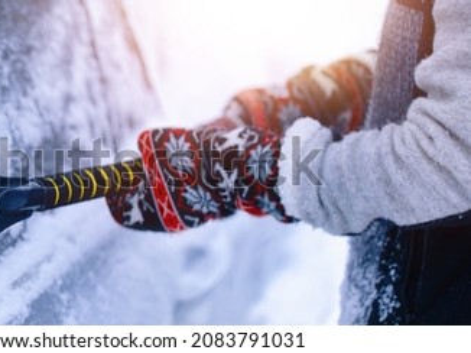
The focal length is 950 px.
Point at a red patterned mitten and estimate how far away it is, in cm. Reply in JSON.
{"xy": [201, 178], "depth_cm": 105.7}
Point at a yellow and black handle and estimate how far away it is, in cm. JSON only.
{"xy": [71, 187], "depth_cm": 101.6}
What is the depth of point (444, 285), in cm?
105.1
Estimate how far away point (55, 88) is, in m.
1.200
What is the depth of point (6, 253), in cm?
103.7
